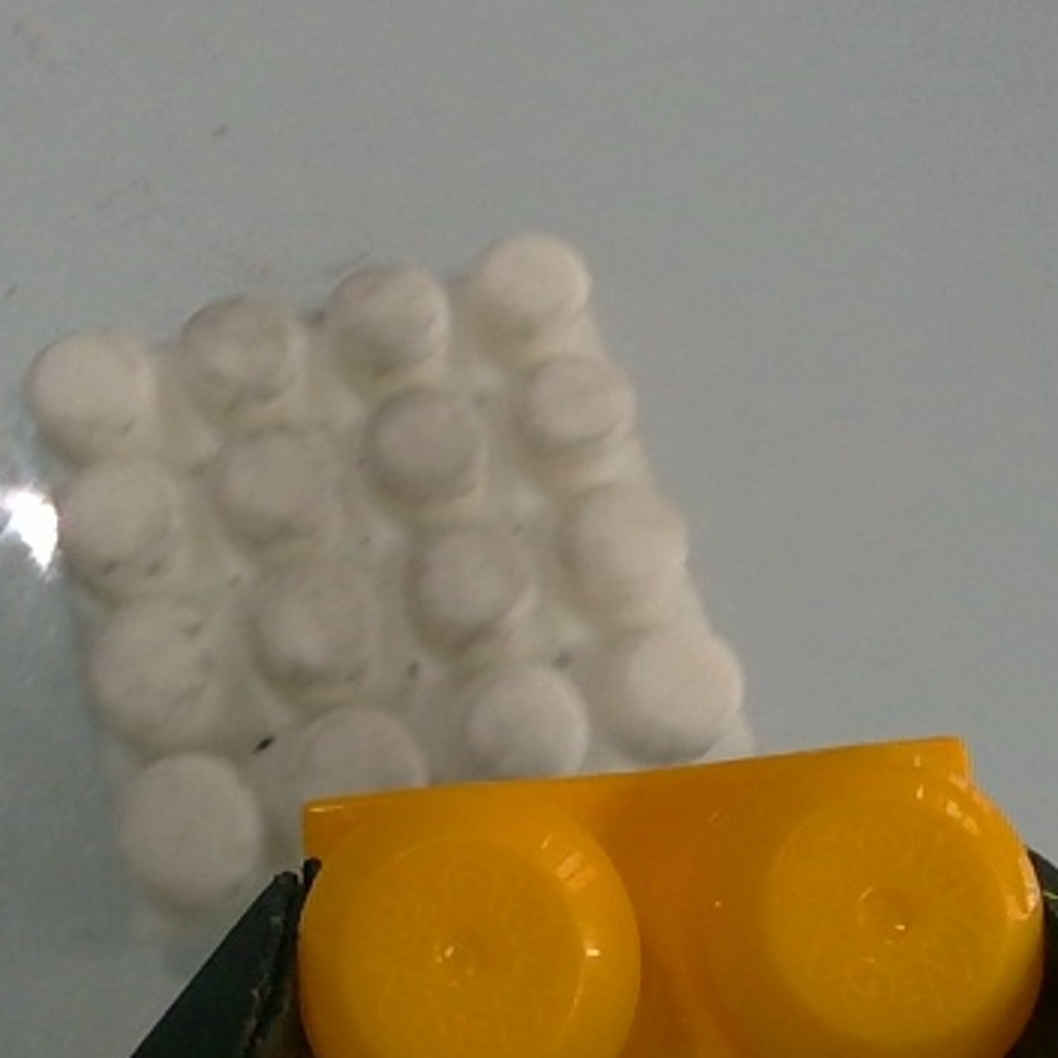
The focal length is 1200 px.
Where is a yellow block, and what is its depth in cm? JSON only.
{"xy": [785, 933], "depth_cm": 9.1}
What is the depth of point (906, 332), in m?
0.29
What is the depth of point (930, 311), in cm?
29.6
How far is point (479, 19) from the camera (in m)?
0.32
